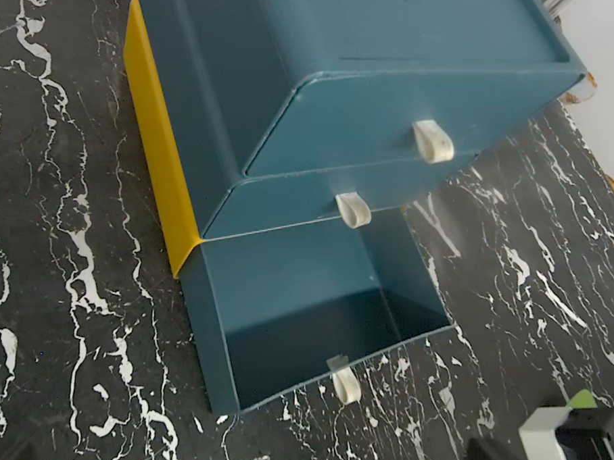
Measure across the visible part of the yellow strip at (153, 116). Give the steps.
Real size: about 19.3 cm
Opposite edges: (129, 10), (187, 257)
Apparent size = sqrt((187 - 129)^2 + (257 - 10)^2) = 254 px
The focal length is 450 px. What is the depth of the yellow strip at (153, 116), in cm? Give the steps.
Depth = focal length * real size / apparent size = 450 * 19.3 / 254 = 34.2 cm
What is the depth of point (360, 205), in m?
0.290
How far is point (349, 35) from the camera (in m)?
0.183
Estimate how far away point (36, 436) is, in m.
0.275
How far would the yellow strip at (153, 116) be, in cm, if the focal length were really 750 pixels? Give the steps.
Depth = focal length * real size / apparent size = 750 * 19.3 / 254 = 57.0 cm
